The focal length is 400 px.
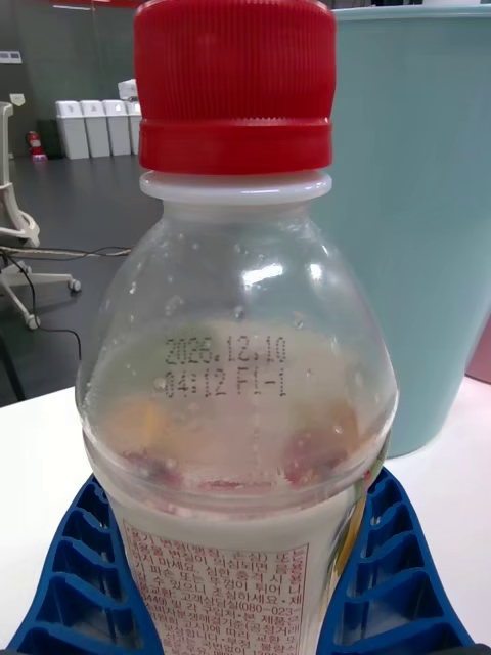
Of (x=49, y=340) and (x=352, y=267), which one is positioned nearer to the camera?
(x=352, y=267)

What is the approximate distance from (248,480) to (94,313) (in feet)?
6.77

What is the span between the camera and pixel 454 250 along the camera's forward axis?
0.563ft

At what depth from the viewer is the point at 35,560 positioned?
0.20 meters

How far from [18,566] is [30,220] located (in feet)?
6.62

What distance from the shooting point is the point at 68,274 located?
2.20 meters

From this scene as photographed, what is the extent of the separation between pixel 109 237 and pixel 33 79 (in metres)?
3.81

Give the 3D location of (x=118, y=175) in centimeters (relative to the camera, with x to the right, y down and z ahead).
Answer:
(-149.3, -183.1, 474.8)

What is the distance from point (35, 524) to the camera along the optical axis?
211mm

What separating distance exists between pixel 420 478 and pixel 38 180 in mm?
5233

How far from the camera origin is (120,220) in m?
3.30

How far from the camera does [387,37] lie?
13.3 cm

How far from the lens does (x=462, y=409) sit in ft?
0.95

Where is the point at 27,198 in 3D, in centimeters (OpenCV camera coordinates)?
(-210.4, -127.8, 386.8)

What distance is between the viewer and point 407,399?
0.729ft

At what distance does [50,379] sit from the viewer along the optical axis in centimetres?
154.8

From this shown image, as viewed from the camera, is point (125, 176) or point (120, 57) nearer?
point (125, 176)

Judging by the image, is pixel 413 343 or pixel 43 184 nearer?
pixel 413 343

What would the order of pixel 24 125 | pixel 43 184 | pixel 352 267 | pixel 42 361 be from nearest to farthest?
pixel 352 267 < pixel 42 361 < pixel 43 184 < pixel 24 125

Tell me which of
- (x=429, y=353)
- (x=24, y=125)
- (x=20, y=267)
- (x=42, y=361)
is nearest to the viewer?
(x=429, y=353)

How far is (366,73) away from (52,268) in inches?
104.28

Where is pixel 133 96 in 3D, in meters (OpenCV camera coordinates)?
(-1.533, -3.239, 5.536)

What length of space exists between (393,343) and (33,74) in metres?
6.56
